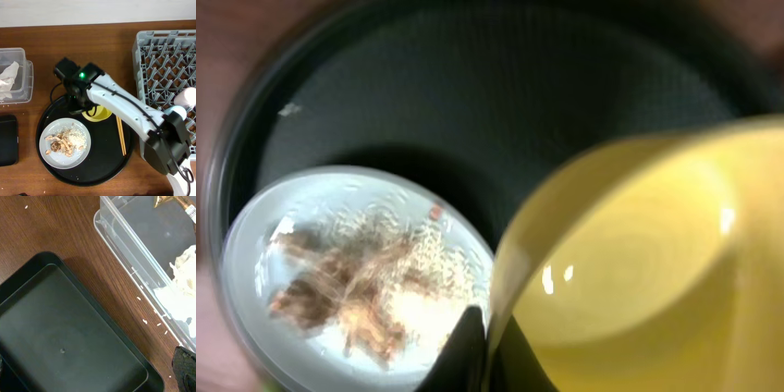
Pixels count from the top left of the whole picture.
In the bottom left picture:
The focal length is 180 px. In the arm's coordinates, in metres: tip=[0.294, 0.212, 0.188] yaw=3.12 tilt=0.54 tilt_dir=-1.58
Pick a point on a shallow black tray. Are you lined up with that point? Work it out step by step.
Shallow black tray: at (61, 343)
Where the gripper would land: (88, 324)
Gap right in the picture ≈ -0.045 m
Gap up in the picture ≈ -0.031 m
Picture right, in the arm's axes = (cos(yaw), sin(yaw)) = (cos(3.12), sin(3.12)) = (-1.000, 0.022)
Picture up, in the arm's axes = (-sin(yaw), cos(yaw)) = (-0.022, -1.000)
Move = gap right × picture right + gap up × picture up = -0.045 × (-1.000, 0.022) + (-0.031) × (-0.022, -1.000) = (0.046, 0.030) m
Target = tip + move = (0.294, 0.212) + (0.046, 0.030) = (0.340, 0.242) m
Distance to move = √(0.046² + 0.030²) = 0.055 m
Lined up (within 0.02 m)? 0.055 ≥ 0.02, so no
